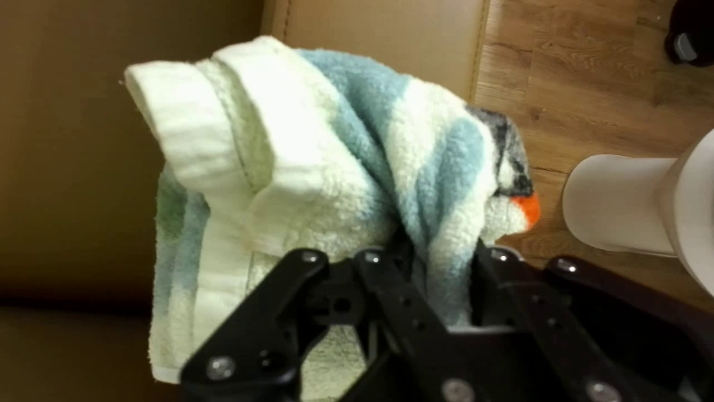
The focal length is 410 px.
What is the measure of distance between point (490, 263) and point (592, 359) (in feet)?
0.152

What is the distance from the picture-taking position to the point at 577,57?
0.996m

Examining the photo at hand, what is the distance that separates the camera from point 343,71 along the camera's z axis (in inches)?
6.12

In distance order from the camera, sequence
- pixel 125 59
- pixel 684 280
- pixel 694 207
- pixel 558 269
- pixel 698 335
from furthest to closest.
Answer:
pixel 684 280, pixel 694 207, pixel 125 59, pixel 558 269, pixel 698 335

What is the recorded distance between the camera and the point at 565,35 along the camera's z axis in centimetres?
98.5

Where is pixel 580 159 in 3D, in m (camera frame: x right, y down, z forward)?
(0.547, -0.105, 1.013)

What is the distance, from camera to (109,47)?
14.20 inches

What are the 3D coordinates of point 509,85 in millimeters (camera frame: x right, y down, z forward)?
(348, -272, 955)

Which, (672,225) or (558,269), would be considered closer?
(558,269)

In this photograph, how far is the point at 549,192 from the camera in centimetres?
99.4

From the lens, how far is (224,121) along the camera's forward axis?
0.143 meters

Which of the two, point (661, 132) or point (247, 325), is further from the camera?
point (661, 132)

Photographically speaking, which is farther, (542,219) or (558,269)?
(542,219)

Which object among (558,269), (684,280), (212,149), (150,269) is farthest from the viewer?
(684,280)

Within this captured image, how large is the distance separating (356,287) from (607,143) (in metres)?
1.116

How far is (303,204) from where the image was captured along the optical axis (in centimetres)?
14.5

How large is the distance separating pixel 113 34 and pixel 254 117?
0.305 meters

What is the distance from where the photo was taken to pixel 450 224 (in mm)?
134

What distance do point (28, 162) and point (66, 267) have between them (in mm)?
102

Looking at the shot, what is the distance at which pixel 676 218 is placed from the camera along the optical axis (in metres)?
0.641

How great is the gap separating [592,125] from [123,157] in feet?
3.380

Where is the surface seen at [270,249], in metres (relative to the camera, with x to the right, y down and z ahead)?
(-0.033, 0.018, 0.153)

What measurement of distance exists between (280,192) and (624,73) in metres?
1.176
